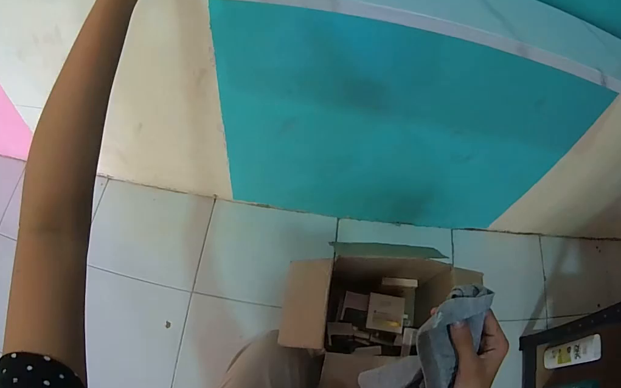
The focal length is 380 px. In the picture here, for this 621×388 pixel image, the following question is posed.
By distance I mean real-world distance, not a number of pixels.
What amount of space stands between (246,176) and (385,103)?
0.357 meters

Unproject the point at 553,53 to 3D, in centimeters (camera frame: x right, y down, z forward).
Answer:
(25.0, -13.2, 29.9)

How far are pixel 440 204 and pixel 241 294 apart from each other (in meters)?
0.494

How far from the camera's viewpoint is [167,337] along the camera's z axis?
0.726 m

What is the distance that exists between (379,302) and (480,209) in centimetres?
33.8

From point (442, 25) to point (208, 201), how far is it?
2.377ft

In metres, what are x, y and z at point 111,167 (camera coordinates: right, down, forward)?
(-0.485, -0.057, 0.826)

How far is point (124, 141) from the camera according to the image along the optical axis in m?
0.730

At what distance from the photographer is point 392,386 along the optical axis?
35.8 cm

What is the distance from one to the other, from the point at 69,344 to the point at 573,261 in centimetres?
117.3

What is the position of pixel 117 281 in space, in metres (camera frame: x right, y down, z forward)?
(-0.432, 0.210, 0.754)

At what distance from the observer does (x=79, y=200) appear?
23.2 cm

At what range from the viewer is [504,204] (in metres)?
0.812

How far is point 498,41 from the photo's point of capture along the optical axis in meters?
0.295

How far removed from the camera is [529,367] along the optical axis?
2.411 feet

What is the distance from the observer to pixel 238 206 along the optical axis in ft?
2.925

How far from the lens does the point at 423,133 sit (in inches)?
24.51
